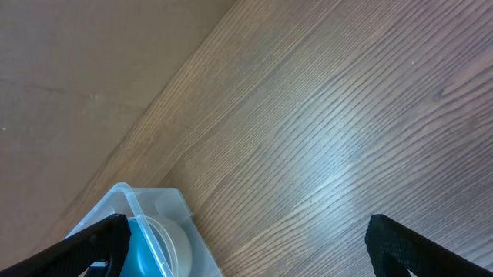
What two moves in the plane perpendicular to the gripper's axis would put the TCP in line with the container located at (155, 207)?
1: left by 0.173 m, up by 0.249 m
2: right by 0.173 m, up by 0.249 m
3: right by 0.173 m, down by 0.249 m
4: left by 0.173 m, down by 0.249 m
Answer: 4: left by 0.173 m, down by 0.249 m
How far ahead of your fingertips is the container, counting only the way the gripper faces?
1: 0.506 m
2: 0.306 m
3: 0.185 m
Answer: 2: 0.306 m
